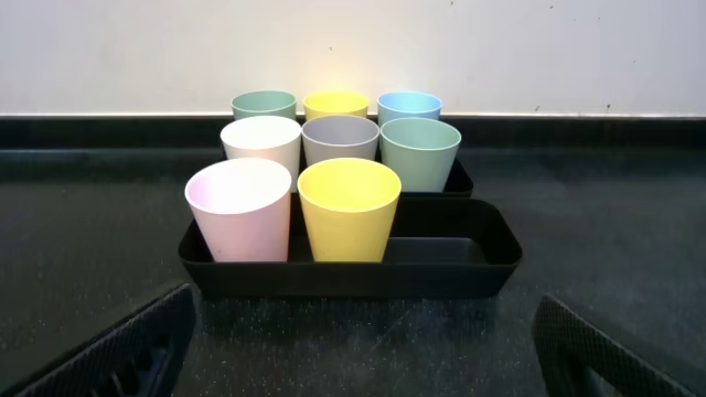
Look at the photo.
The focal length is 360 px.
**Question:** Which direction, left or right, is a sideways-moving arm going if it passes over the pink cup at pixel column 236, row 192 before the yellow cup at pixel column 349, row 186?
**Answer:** right

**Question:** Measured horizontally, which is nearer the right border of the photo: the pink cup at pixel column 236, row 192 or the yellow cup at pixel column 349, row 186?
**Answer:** the yellow cup

